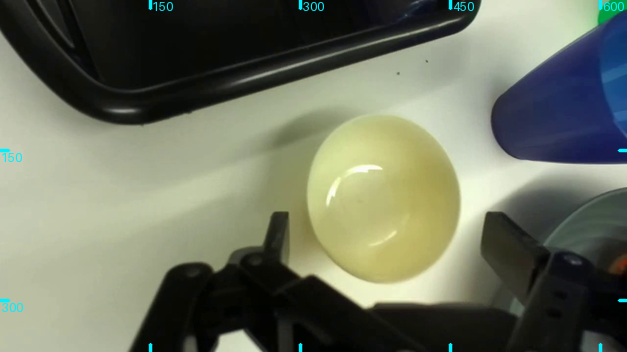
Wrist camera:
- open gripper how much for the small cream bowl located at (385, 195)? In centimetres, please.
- about 8.0 cm
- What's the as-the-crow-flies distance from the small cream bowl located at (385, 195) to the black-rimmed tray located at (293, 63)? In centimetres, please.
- about 9.0 cm
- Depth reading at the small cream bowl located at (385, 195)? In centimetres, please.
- about 20.8 cm
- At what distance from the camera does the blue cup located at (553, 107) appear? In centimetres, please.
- about 19.2 cm
